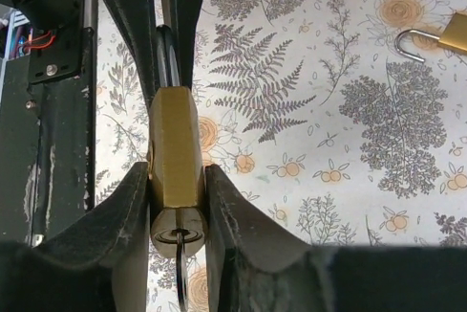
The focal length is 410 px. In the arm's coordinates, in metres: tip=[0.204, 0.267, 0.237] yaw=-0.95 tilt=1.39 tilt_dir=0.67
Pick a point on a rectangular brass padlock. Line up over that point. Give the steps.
Rectangular brass padlock: pixel (174, 140)
Going straight down, the gripper lands at: (179, 172)
Gap right in the image ~ 0.008 m
Gap up in the image ~ -0.004 m
Image right, in the arm's axes = (cos(yaw), sin(yaw)) = (cos(-0.95), sin(-0.95)) = (0.582, -0.813)
Image up, in the arm's axes = (-sin(yaw), cos(yaw)) = (0.813, 0.582)
Move = gap right * image right + gap up * image up = 0.008 * (0.582, -0.813) + (-0.004) * (0.813, 0.582) = (0.001, -0.009) m
Target = tip + move = (0.204, 0.267) + (0.001, -0.009) = (0.205, 0.258) m
Length of the move = sqrt(0.001**2 + (-0.009)**2) = 0.009 m
Lined up before moving (within 0.02 m)? 0.009 < 0.02, so yes
